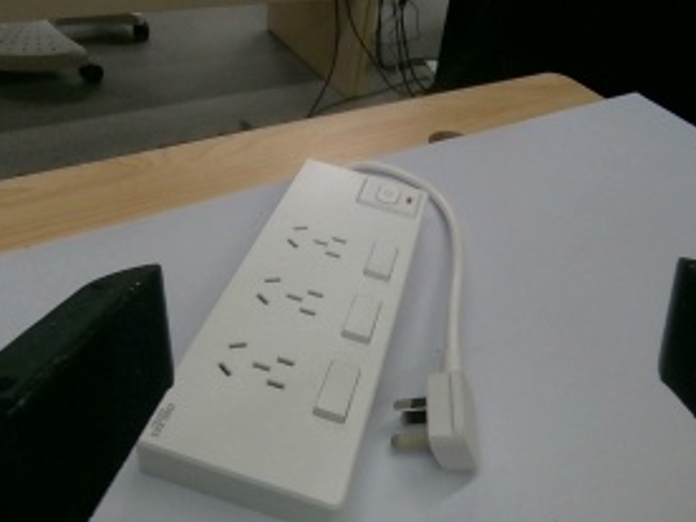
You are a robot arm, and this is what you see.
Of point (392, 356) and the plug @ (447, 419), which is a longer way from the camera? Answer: Point (392, 356)
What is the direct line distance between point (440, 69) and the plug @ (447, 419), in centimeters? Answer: 142.5 centimeters
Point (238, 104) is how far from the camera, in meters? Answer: 1.699 meters
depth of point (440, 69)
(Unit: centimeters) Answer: 150.4 centimeters
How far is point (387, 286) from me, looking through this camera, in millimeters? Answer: 292 millimeters
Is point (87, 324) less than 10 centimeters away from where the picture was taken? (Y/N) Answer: Y
